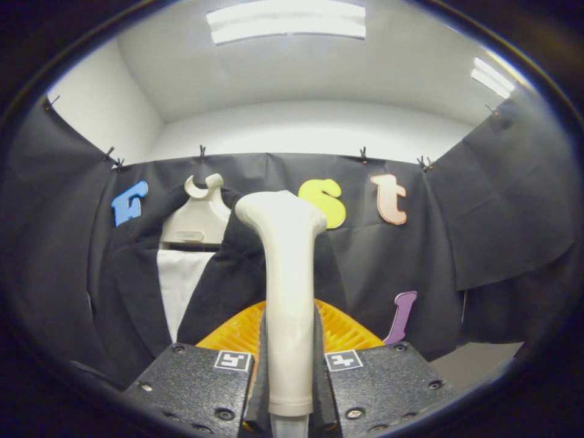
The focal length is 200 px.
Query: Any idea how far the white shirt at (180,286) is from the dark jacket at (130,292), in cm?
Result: 8.4
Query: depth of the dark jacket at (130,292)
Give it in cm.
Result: 18.4
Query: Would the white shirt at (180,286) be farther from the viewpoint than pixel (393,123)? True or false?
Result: false
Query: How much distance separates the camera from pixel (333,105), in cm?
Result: 128.0
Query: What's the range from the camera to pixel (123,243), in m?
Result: 0.227
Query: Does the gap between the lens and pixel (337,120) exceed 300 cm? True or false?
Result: false
